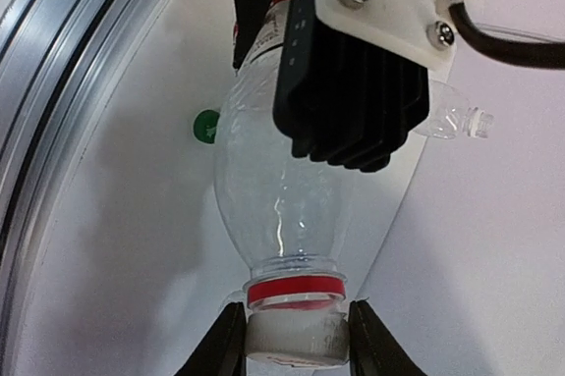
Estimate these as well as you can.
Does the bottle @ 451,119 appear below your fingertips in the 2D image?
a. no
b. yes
a
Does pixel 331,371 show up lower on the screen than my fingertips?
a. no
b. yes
b
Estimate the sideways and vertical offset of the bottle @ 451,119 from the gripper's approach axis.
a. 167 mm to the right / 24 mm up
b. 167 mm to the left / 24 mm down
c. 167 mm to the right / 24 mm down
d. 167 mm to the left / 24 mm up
c
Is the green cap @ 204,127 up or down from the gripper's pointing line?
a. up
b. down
b
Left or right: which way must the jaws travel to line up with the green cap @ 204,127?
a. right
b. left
b
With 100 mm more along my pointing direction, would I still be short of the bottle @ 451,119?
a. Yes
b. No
a
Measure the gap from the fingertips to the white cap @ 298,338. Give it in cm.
1.3 cm
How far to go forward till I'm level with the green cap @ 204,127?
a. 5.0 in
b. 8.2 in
b
